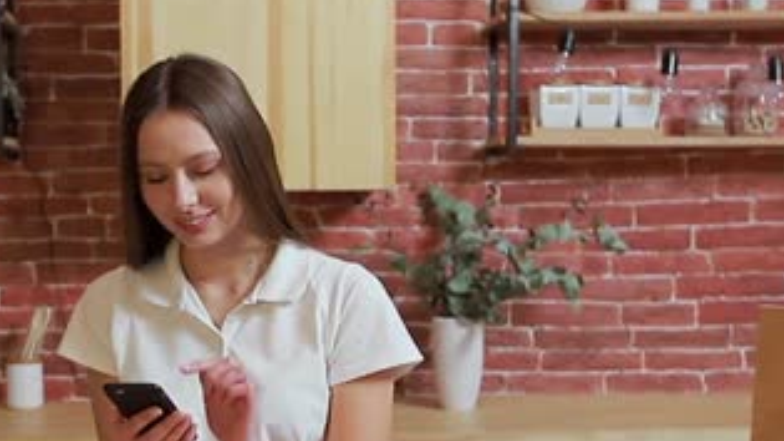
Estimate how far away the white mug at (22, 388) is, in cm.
344.9
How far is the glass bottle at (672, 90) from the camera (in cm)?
355.7
